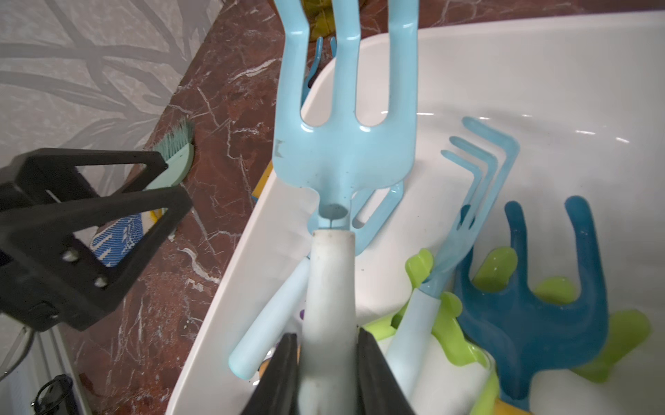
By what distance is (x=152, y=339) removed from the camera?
30.2cm

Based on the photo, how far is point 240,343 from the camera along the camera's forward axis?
0.635ft

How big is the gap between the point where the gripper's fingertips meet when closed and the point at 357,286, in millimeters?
116

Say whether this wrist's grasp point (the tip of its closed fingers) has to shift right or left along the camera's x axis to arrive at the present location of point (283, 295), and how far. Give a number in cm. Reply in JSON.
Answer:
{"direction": "left", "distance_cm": 3.5}

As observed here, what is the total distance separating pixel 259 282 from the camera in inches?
7.93

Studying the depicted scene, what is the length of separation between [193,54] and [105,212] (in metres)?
0.534

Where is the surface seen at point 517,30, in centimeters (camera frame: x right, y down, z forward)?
(11.8, -10.2, 14.3)

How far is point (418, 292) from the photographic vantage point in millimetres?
159

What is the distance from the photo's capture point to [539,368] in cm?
12.6

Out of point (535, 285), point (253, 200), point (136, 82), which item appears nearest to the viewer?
point (535, 285)

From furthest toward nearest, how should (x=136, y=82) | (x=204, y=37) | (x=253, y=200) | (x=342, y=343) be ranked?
1. (x=204, y=37)
2. (x=136, y=82)
3. (x=253, y=200)
4. (x=342, y=343)

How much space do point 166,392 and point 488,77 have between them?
1.392 feet

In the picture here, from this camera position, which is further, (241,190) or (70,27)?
(70,27)

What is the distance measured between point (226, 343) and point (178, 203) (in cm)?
11.1

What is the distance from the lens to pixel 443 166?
204 mm

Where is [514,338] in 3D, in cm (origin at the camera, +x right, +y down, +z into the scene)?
(11.3, 7.2, 13.9)

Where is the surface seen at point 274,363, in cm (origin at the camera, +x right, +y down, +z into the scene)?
(-1.6, 4.7, 7.6)

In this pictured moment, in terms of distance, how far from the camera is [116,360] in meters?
0.319

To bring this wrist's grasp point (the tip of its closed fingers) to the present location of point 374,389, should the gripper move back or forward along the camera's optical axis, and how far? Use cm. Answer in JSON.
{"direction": "back", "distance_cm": 3.1}

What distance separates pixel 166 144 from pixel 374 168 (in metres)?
0.446

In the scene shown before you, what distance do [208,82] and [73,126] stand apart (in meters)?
0.265

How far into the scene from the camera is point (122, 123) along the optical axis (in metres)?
0.492

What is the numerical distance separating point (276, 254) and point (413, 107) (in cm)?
15.6

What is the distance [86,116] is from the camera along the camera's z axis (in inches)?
17.66

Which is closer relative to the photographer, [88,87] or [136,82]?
[88,87]

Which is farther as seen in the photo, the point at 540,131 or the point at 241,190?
the point at 241,190

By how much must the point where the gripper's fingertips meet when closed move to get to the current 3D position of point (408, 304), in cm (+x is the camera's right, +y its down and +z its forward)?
(5.7, 1.1, 6.6)
